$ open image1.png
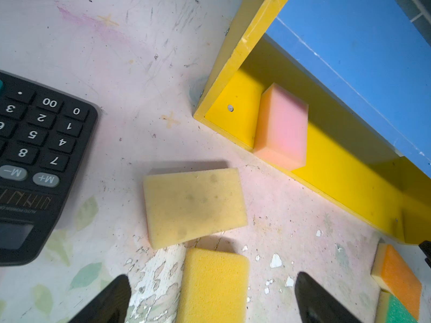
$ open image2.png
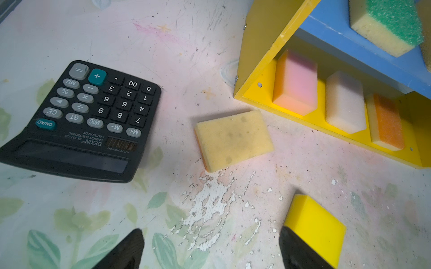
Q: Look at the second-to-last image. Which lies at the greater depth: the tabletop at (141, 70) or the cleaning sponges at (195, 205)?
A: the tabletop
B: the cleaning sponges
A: A
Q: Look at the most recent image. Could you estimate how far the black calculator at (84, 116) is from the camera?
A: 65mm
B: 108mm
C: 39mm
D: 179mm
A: D
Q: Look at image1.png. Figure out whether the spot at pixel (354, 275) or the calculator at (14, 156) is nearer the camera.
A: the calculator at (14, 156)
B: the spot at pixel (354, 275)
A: A
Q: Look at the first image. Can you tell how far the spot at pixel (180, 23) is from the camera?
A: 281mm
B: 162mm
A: A
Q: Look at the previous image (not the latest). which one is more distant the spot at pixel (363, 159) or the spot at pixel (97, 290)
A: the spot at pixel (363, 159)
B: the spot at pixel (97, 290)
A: A
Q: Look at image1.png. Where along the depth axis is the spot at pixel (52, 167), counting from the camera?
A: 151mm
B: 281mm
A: A
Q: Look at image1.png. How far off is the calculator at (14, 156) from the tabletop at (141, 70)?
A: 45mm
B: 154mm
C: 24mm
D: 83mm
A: B
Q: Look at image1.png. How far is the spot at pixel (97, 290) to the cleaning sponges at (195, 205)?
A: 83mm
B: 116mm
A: B
